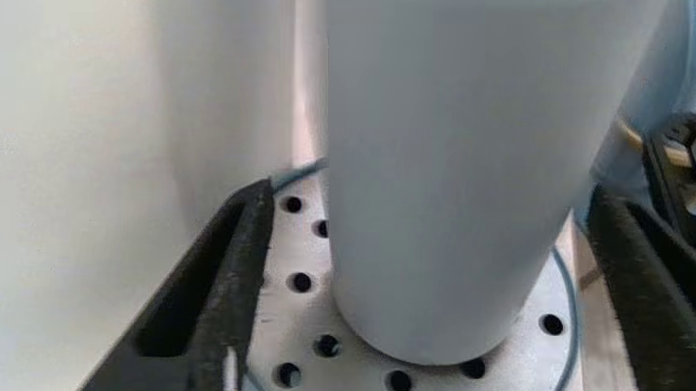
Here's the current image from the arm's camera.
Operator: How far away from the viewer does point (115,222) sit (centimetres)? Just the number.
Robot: 14.1
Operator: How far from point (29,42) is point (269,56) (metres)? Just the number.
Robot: 0.083
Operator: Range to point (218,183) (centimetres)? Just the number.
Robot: 17.1
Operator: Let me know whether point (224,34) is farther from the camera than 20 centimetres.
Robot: no
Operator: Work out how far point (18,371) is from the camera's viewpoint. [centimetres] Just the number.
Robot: 16.2
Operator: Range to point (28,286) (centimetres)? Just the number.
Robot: 14.0
